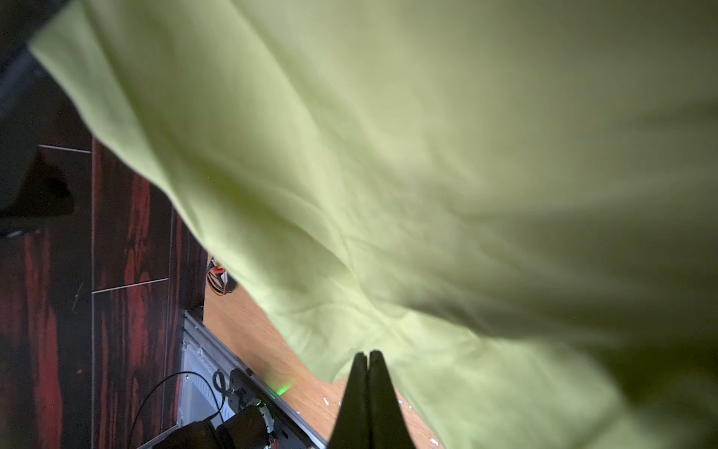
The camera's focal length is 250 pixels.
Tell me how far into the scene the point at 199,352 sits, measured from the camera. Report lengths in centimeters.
around 54.1 cm

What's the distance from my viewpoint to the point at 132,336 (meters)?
around 0.505 m

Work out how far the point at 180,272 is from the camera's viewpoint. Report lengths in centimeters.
around 55.2 cm

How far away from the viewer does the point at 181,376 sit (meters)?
around 0.591 m

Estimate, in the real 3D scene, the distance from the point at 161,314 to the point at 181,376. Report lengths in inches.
around 6.5 in

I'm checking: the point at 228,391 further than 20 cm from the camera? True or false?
true

